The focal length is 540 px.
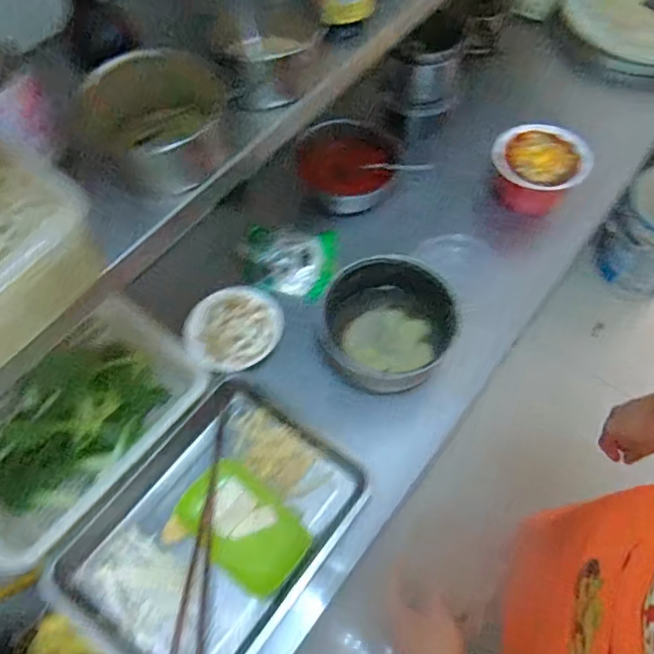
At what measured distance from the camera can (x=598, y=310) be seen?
175.1 cm

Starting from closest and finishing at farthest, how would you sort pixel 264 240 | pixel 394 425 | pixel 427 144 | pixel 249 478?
pixel 249 478 < pixel 394 425 < pixel 264 240 < pixel 427 144

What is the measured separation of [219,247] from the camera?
2.946 ft

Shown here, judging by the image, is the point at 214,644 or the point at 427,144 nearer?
the point at 214,644

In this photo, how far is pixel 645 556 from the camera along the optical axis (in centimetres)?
49.6

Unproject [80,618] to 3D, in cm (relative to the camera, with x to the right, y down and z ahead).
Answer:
(-30.9, 36.6, 66.3)

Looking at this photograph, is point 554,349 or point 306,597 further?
point 554,349

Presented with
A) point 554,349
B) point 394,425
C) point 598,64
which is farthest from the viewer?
point 554,349

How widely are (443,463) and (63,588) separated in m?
1.06

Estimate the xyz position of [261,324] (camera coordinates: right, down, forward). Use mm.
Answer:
(-104, -2, 859)

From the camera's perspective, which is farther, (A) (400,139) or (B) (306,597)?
(A) (400,139)

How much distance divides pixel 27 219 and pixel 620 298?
1.75m

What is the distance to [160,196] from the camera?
546 millimetres

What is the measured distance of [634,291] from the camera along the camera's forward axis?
1714 millimetres

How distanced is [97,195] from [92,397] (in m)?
0.37

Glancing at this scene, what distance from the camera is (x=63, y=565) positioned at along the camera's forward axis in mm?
695

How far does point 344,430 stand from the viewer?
0.84 m

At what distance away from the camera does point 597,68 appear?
3.843ft

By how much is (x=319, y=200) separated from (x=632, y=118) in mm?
776

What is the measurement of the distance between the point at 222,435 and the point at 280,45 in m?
0.53

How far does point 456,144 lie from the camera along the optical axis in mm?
1064

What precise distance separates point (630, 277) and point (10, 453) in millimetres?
1725

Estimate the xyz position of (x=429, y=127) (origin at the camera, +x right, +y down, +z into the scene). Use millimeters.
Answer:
(197, -380, 1042)
